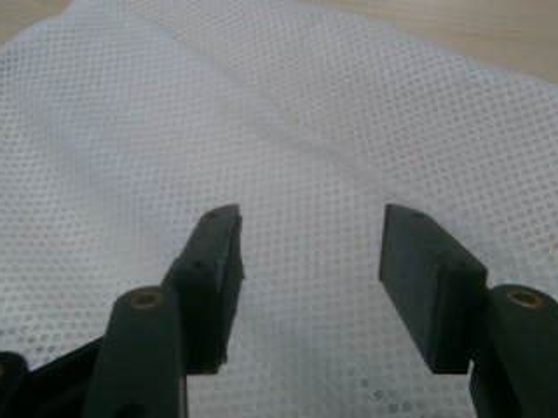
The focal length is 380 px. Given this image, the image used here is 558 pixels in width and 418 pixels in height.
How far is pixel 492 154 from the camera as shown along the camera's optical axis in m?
0.174

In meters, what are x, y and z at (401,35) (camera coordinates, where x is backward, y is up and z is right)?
(-0.199, 0.091, 0.065)

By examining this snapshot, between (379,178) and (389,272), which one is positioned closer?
(389,272)

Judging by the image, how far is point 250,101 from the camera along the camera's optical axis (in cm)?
19.9

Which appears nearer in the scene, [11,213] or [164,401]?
[164,401]

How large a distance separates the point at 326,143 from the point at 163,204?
8.5 centimetres

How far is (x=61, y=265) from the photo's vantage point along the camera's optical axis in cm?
17.6

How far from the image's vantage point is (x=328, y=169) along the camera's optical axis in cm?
17.9

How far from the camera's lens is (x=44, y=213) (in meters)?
0.188

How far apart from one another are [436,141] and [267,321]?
0.114 metres

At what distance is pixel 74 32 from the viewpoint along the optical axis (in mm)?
228

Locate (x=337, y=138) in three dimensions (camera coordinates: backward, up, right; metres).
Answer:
(-0.189, 0.035, 0.029)

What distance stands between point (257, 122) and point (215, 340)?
0.458 feet

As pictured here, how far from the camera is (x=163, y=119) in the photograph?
8.07 inches

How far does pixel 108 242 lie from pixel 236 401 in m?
0.094

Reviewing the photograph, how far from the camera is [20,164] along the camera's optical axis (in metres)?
0.199

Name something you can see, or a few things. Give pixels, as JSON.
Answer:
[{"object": "mesh cloth", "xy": [170, 148]}]
